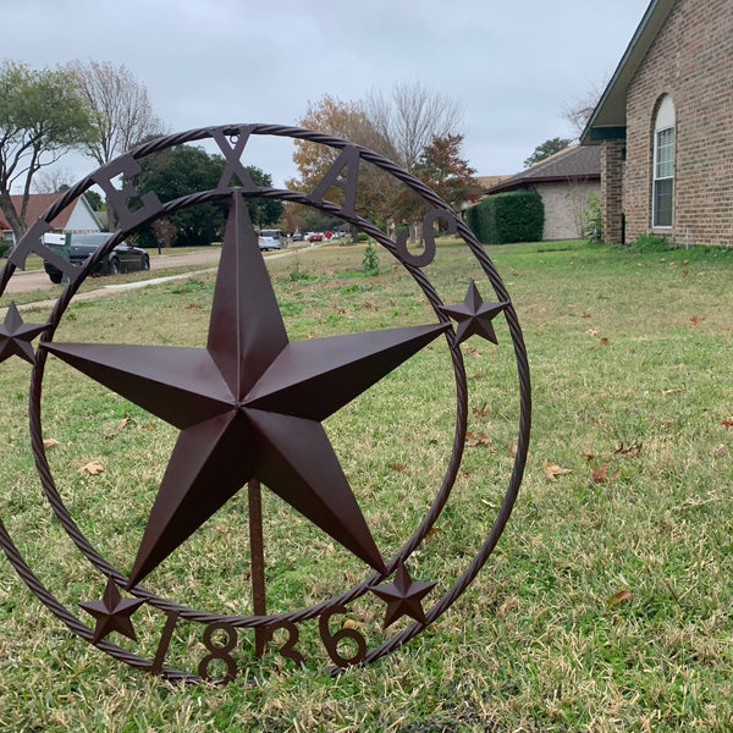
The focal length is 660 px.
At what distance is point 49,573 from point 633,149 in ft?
51.5

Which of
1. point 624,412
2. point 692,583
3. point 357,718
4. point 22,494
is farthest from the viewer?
point 624,412

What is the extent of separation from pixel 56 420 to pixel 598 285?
7881 mm

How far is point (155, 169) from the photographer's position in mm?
44281

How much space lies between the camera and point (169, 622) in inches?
74.2

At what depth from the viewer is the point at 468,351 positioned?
612 cm

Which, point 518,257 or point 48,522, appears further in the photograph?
point 518,257

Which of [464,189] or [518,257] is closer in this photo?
[518,257]

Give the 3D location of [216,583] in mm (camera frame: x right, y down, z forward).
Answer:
(-565, 819, 2480)

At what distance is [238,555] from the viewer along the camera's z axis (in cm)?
268

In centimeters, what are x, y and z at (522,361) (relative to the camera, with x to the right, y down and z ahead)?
(45, -2, 190)

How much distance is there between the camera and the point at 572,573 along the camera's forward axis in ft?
7.87

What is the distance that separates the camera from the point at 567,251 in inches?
707

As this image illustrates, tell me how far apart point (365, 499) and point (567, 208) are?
27.6 metres

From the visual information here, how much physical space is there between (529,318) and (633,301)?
1.55m

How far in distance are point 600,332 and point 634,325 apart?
54 cm

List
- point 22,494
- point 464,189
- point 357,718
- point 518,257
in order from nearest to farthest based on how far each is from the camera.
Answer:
point 357,718
point 22,494
point 518,257
point 464,189

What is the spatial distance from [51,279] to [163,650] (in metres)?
18.4

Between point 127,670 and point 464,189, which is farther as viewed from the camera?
point 464,189

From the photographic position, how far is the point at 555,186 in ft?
92.1

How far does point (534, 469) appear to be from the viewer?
3.28 metres

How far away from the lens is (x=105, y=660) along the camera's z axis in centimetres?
209

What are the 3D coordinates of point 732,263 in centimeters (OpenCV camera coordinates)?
(580, -164, 1040)
